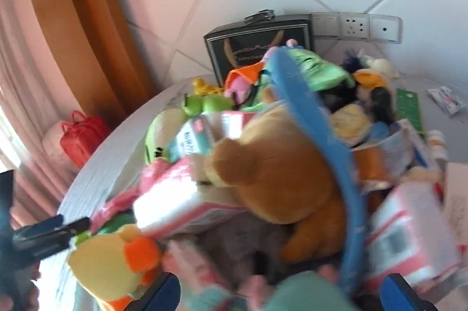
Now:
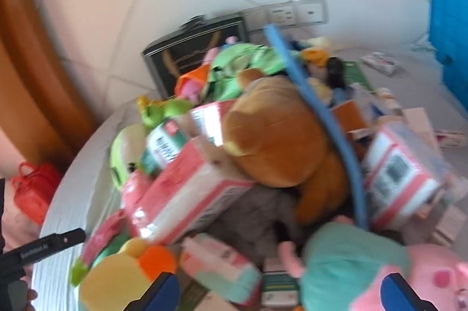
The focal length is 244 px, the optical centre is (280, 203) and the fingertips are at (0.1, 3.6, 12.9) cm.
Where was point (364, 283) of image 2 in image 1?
out of view
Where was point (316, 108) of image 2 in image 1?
[326, 150]
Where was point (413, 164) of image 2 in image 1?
[416, 240]
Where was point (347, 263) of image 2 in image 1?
out of view
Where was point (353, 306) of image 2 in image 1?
out of view
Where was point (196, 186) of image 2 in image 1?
[184, 200]
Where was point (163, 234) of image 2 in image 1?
[154, 229]
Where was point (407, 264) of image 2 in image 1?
out of view
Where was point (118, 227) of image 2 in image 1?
[128, 205]
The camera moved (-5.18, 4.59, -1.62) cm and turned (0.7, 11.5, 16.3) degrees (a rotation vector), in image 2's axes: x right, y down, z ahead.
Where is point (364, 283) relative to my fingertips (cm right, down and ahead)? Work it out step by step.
In image 1: out of view, so can't triangulate
Depth by eye ≈ 18.1 cm
Right of the camera ≈ 6.8 cm
Down from the camera ≈ 6.5 cm
Offset = (right, down, depth) − fingertips = (6.8, 6.5, 18.1) − (0.1, 3.6, 12.9) = (6.7, 2.9, 5.2) cm
Would closing now pinch that exact spot? no
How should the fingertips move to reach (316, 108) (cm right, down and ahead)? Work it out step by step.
In image 1: (326, 150)
Lens distortion: small
Without the rotation = (326, 150) rotated by (-0.7, -11.5, -16.3) degrees = (261, 150)
Parallax in x = 261 − 316 = -55 px
Pixels from centre = 261 − 280 = -19 px
Depth = (focal length × move right − pixels from centre × move ahead) / parallax = (244 × (-5.18) − (-19) × (-1.62)) / (-55) = (-1263.92 − 30.78) / (-55) = -1294.7 / (-55) = 23.5 cm
Right of the camera ≈ 3.7 cm
Down from the camera ≈ -9.7 cm
Offset = (right, down, depth) − fingertips = (3.7, -9.7, 23.5) − (0.1, 3.6, 12.9) = (3.6, -13.3, 10.6) cm
Would closing now pinch that exact spot? no
